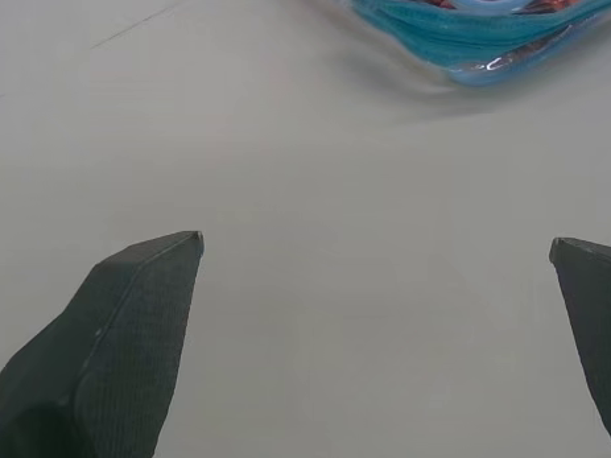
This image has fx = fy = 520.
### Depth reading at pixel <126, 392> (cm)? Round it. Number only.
7

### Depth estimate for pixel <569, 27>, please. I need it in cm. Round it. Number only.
21

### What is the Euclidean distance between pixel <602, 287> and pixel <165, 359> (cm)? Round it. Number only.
7

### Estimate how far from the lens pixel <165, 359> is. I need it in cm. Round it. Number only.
8

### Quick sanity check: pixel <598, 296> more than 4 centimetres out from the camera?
yes

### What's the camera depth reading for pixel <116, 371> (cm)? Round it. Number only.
7

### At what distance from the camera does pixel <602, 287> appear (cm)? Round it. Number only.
8

